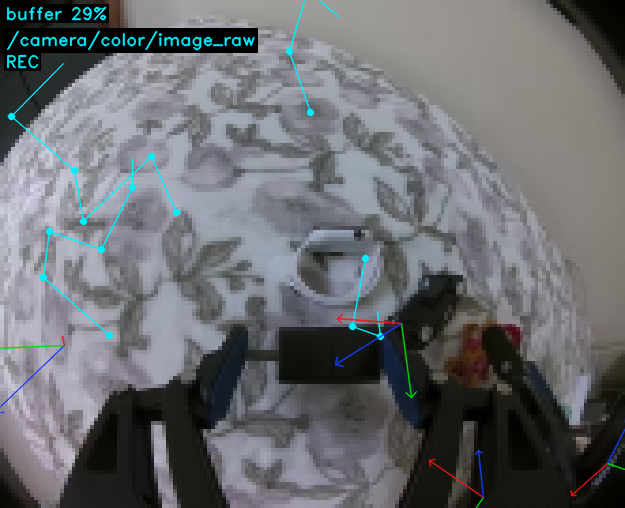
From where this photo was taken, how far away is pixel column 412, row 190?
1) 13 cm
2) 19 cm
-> 2
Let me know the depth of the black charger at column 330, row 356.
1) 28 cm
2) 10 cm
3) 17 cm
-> 2
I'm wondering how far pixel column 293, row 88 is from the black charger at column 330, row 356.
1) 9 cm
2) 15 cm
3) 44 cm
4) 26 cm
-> 4
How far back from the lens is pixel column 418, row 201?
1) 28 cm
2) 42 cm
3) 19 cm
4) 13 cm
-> 3
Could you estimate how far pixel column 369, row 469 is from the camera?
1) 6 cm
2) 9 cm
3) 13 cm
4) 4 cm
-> 3
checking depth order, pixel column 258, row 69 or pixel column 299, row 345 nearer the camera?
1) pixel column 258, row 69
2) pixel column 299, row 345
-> 2
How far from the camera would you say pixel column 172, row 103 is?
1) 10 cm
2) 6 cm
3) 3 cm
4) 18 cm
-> 4
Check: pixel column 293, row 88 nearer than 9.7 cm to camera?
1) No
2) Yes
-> 1
